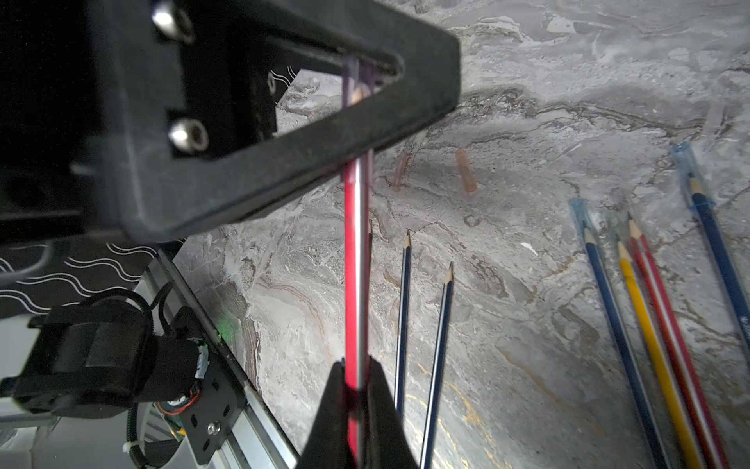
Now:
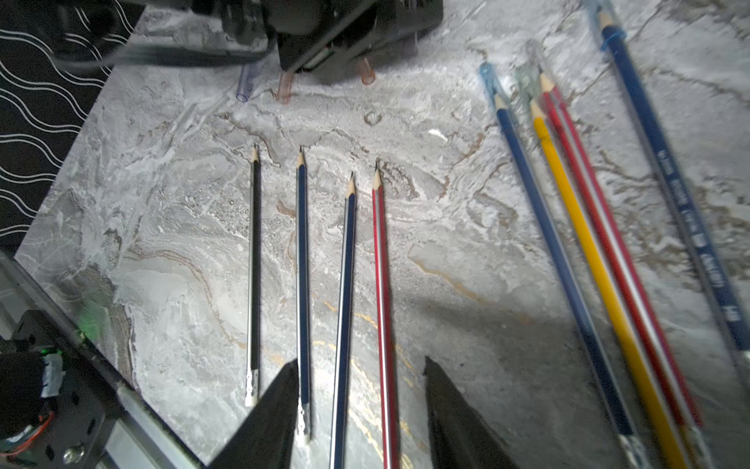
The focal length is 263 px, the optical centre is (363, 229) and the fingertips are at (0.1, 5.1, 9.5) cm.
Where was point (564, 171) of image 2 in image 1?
[645, 310]
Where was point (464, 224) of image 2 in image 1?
[548, 331]
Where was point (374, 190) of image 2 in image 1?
[468, 282]
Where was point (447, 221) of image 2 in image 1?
[532, 325]
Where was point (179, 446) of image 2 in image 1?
[289, 446]
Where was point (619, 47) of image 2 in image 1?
[707, 214]
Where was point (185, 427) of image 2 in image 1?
[295, 433]
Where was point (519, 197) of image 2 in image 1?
[601, 321]
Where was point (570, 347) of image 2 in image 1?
[642, 466]
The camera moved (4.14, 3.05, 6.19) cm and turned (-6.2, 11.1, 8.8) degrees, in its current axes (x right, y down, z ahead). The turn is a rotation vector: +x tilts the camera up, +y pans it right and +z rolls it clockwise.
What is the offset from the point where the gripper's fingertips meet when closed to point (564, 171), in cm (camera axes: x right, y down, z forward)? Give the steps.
Same point in image 1: (645, 310)
Lens distortion: small, but non-square pixels can throw off triangulation
Estimated depth: about 13.3 cm
Right of the camera: about 10.2 cm
Down from the camera: about -2.7 cm
Offset = (right, down, depth) - fingertips = (10.2, -2.7, 13.3) - (0.1, 5.1, 9.5) = (10.1, -7.8, 3.8) cm
Would closing now pinch that exact spot? no
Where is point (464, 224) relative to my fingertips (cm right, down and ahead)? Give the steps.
Same point in image 1: (548, 331)
Lens distortion: small, but non-square pixels can throw off triangulation
Estimated depth: about 15.1 cm
Right of the camera = (x - centre x) * depth / focal length = (464 - 363) * 15.1 / 263 = 5.8 cm
Down from the camera = (y - centre y) * depth / focal length = (224 - 229) * 15.1 / 263 = -0.3 cm
Offset = (right, down, depth) - fingertips = (5.8, -0.3, 15.1) - (0.1, 5.1, 9.5) = (5.7, -5.4, 5.6) cm
Would closing now pinch that exact spot? no
